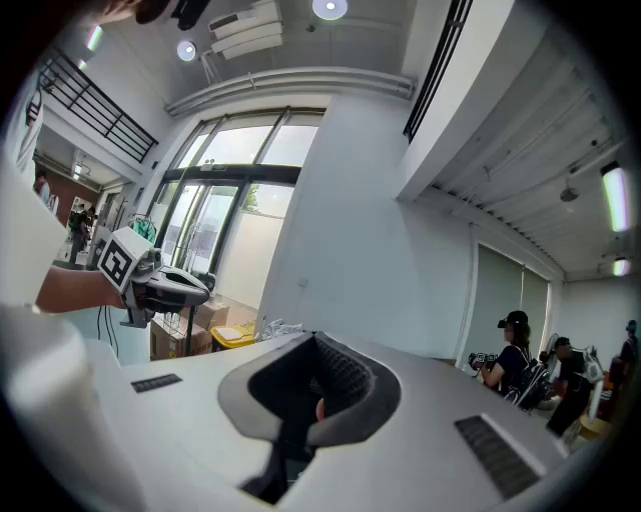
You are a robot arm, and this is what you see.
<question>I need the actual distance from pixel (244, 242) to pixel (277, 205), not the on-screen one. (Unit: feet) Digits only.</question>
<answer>2</answer>
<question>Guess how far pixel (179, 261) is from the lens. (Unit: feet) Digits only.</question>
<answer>6</answer>
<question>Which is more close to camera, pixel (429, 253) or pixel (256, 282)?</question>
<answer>pixel (429, 253)</answer>
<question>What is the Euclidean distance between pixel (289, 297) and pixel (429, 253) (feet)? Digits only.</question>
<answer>5</answer>
